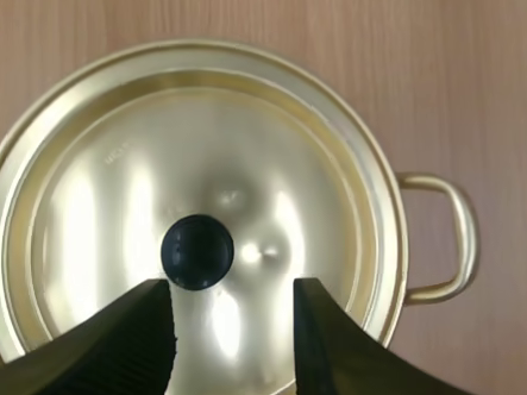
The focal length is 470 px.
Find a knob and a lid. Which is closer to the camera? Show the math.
Knob: pixel (199, 251), depth ≈ 16.7 cm
Lid: pixel (286, 156), depth ≈ 19.6 cm
Compare the depths: 16.7 < 19.6
Closer: knob
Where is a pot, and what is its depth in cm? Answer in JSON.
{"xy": [468, 240], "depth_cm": 18.0}
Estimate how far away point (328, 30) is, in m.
0.280
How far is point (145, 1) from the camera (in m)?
0.265
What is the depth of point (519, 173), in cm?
28.7
